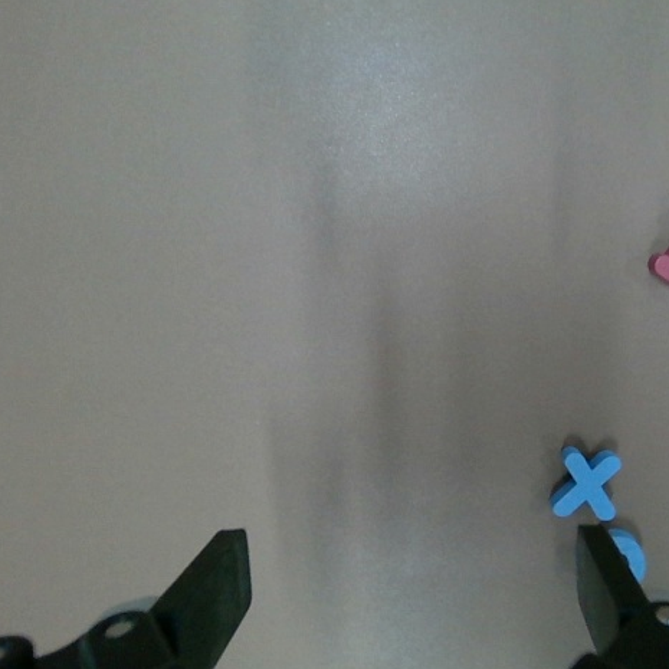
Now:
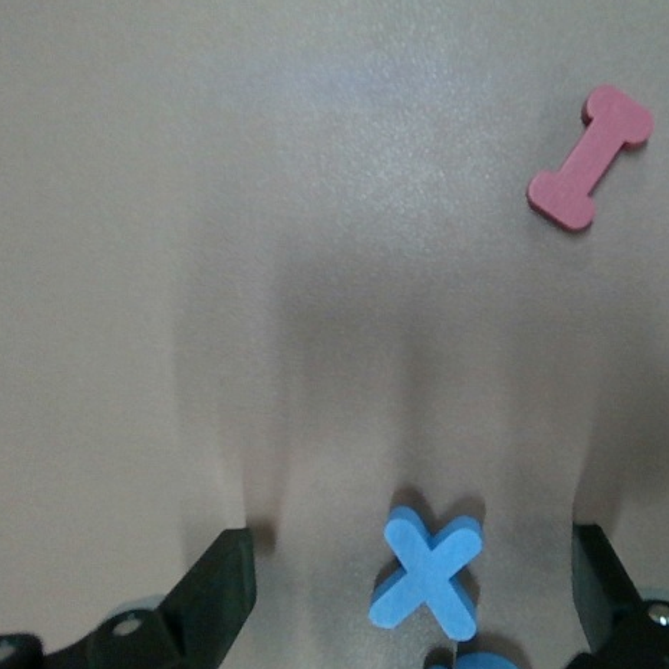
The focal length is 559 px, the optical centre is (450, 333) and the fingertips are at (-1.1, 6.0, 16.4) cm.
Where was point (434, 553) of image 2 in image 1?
[593, 472]
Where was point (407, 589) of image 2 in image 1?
[577, 493]
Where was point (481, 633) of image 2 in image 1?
[617, 517]
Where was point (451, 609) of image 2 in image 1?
[601, 503]
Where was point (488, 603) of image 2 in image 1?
[619, 500]
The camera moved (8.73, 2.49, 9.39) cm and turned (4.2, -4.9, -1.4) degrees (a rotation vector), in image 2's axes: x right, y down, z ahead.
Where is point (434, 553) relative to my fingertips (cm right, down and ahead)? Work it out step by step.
Same point in image 1: (593, 472)
Lens distortion: small
Without the rotation = (593, 472) rotated by (-4.2, 4.9, 1.4) degrees = (645, 525)
Shift in x = 645 - 434 = 211 px
Pixels from centre = 645 - 450 = 195 px
Depth = (focal length * move right - pixels from centre * move ahead) / shift = (559 * 8.73 - 195 * 9.39) / 211 = (4880.07 - 1831.05) / 211 = 3049.02 / 211 = 14.5 cm
Right of the camera = (x - centre x) * depth / focal length = (434 - 450) * 14.5 / 559 = -0.4 cm
Down from the camera = (y - centre y) * depth / focal length = (553 - 333) * 14.5 / 559 = 5.7 cm
From the fingertips = (right, down, depth) - fingertips = (-0.4, 5.7, 14.5) - (-1.1, 6.0, 16.4) = (0.7, -0.3, -1.9) cm
Would the fingertips close on that exact spot? yes
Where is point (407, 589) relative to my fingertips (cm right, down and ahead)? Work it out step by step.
Same point in image 1: (577, 493)
Lens distortion: small
Without the rotation = (577, 493) rotated by (-4.2, 4.9, 1.4) degrees = (628, 547)
Shift in x = 628 - 407 = 221 px
Pixels from centre = 628 - 450 = 178 px
Depth = (focal length * move right - pixels from centre * move ahead) / shift = (559 * 8.73 - 178 * 9.39) / 221 = (4880.07 - 1671.42) / 221 = 3208.65 / 221 = 14.5 cm
Right of the camera = (x - centre x) * depth / focal length = (407 - 450) * 14.5 / 559 = -1.1 cm
Down from the camera = (y - centre y) * depth / focal length = (589 - 333) * 14.5 / 559 = 6.6 cm
From the fingertips = (right, down, depth) - fingertips = (-1.1, 6.6, 14.5) - (-1.1, 6.0, 16.4) = (0.0, 0.6, -1.9) cm
Would the fingertips close on that exact spot? yes
